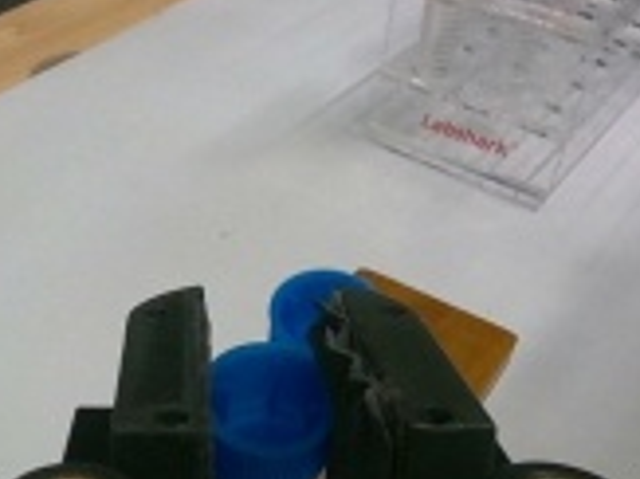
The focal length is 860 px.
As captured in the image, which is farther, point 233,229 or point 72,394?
point 233,229

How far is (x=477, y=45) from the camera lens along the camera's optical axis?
35.1 centimetres

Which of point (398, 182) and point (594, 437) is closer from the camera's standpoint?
point (594, 437)

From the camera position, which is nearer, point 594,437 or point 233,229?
point 594,437

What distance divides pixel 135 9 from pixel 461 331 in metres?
0.402

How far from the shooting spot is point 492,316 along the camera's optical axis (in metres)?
0.305

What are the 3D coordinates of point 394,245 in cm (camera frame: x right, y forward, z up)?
(2.7, 33.1, -0.3)

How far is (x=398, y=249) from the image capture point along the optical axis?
1.078 feet

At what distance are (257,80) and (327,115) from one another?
0.044 meters

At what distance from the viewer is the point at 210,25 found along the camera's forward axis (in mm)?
460

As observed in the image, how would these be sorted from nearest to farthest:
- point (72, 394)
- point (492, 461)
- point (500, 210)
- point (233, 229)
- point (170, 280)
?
point (492, 461) < point (72, 394) < point (170, 280) < point (233, 229) < point (500, 210)

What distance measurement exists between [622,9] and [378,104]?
11.0 centimetres

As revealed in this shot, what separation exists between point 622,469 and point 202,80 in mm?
257

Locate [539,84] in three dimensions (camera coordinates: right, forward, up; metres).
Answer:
(0.081, 0.346, 0.057)

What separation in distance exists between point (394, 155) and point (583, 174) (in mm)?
78

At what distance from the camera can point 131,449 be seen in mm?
71

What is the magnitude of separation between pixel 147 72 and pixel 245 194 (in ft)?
0.351

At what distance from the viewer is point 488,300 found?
12.26 inches

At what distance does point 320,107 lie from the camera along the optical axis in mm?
406

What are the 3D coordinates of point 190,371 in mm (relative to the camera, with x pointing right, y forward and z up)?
(-13, 81, -13)

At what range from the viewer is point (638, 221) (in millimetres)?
359

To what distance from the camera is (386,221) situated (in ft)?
1.119

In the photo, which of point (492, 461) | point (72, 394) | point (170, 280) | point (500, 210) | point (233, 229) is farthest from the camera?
point (500, 210)
